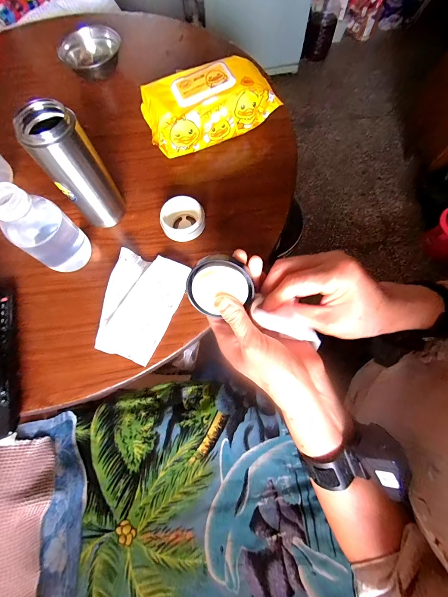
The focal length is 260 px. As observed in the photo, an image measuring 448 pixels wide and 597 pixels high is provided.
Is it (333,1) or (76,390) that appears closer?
(76,390)

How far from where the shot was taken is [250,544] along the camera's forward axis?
1.612ft

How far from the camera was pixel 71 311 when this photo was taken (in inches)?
14.45

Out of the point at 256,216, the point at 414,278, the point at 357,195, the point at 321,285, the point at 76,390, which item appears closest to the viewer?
the point at 321,285

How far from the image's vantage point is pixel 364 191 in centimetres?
129.2

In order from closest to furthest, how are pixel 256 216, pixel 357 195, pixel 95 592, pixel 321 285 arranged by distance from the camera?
pixel 321 285 → pixel 256 216 → pixel 95 592 → pixel 357 195

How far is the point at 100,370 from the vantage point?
13.25 inches

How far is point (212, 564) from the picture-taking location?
485 millimetres

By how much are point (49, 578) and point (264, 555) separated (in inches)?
14.79

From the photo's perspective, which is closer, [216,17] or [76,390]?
[76,390]

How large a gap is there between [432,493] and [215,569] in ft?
1.549

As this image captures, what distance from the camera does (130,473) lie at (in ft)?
1.747

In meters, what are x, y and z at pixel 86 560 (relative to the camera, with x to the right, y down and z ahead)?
(-0.258, 0.492, 0.485)

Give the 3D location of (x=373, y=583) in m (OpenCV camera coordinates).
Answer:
(0.139, 0.264, 0.240)

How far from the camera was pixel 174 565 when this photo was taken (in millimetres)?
485

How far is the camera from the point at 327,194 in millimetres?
1287

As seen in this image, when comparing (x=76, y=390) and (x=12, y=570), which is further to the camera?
(x=12, y=570)

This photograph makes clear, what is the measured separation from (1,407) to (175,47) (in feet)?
2.397

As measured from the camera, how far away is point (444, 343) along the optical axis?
29.0cm

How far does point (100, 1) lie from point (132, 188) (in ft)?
2.731

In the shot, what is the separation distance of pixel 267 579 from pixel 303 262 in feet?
1.959

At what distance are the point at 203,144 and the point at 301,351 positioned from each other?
0.390m

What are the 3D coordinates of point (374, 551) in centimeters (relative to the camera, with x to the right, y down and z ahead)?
(14.3, 24.1, 24.5)
